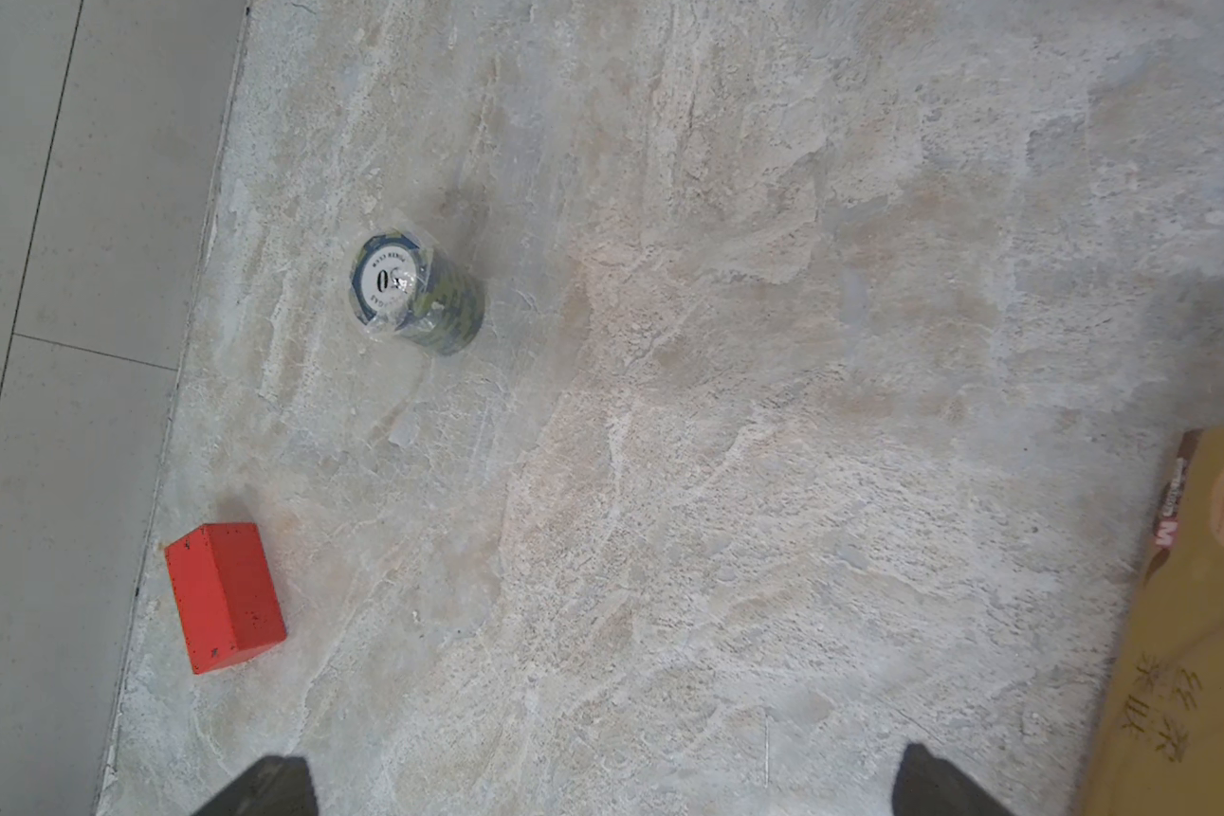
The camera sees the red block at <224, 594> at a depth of 282 millimetres.
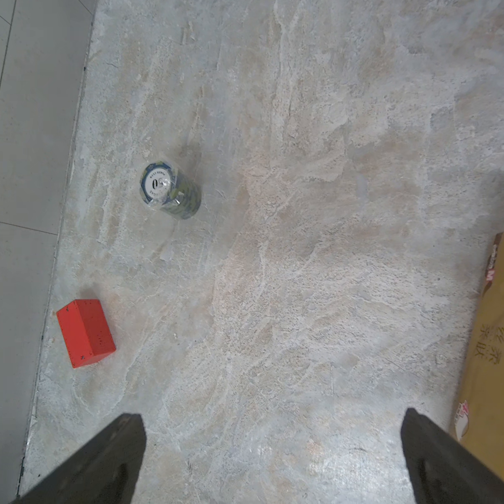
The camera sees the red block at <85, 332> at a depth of 273 millimetres.
